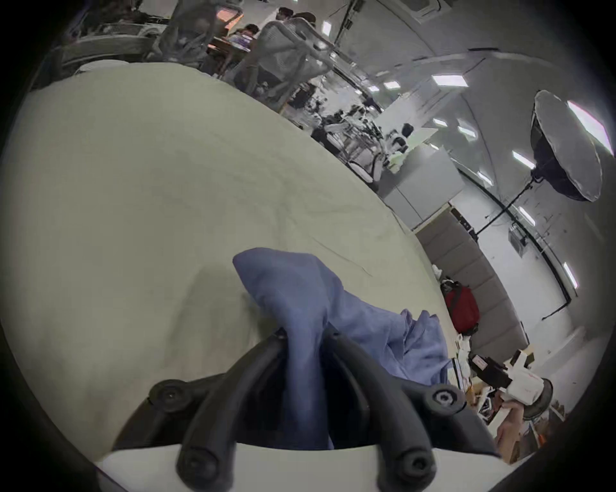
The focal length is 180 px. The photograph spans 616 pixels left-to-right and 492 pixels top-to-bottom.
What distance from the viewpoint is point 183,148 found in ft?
0.63

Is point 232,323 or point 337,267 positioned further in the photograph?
point 337,267

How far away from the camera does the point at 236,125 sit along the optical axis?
351mm

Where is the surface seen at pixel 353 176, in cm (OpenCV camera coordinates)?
(23.2, -36.1, 88.7)

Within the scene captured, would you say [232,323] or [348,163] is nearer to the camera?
[232,323]

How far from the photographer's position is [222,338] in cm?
11.3

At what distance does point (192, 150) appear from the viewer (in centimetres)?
20.3

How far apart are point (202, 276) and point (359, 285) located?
22.8cm

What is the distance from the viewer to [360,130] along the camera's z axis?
308.7cm

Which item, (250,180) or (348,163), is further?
(348,163)

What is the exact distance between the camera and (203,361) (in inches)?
3.69

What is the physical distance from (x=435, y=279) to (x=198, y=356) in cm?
115.1

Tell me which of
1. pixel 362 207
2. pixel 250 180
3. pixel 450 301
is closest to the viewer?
pixel 250 180

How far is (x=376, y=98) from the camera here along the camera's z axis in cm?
523.8

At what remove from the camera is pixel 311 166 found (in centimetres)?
50.2

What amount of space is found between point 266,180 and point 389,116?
6272 mm

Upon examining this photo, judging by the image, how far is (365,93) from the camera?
205.41 inches

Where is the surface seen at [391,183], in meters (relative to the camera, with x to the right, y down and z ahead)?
(1.617, -1.245, 3.214)

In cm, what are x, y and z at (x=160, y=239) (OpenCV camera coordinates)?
(-12.2, -0.6, 11.9)

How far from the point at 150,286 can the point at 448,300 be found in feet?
3.72

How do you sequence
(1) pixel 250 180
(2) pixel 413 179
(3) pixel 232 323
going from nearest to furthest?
(3) pixel 232 323 < (1) pixel 250 180 < (2) pixel 413 179

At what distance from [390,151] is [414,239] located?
211.4 cm

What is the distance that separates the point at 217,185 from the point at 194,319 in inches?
6.32
